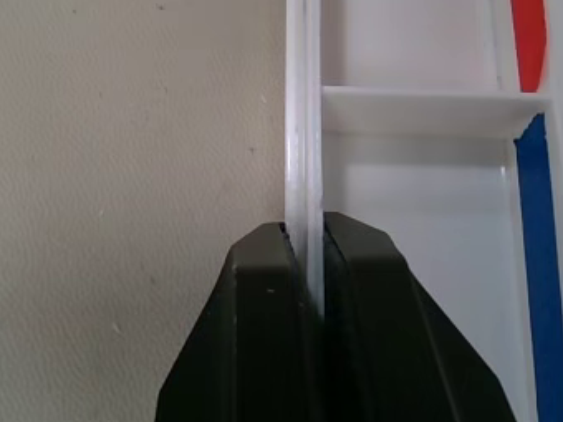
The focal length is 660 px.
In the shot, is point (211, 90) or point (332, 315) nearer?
point (332, 315)

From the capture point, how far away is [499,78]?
4.51 inches

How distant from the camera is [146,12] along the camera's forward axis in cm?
11.2

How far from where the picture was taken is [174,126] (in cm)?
10.8

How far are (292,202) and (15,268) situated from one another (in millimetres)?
44

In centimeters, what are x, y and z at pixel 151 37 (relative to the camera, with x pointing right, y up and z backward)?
(-2.3, 3.0, -11.1)

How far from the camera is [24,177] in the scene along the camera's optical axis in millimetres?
104

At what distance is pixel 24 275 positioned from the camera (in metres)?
0.100

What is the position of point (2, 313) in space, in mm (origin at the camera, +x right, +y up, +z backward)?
(-43, -16, -98)

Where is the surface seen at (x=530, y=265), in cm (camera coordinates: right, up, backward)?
(3.9, -0.9, -10.6)

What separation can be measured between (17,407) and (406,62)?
84 mm

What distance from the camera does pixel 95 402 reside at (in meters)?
0.096

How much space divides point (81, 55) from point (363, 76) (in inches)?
1.93

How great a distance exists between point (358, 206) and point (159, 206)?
34 mm

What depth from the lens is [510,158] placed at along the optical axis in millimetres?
111

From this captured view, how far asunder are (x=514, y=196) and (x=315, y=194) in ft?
0.111

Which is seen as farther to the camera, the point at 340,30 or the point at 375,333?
the point at 340,30

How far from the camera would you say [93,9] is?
11.2 cm

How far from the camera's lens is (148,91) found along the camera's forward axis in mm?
109

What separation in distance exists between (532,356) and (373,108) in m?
0.047

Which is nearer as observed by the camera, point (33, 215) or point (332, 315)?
point (332, 315)

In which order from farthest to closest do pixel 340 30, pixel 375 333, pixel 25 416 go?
pixel 340 30 → pixel 25 416 → pixel 375 333

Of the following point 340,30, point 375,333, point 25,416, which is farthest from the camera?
point 340,30
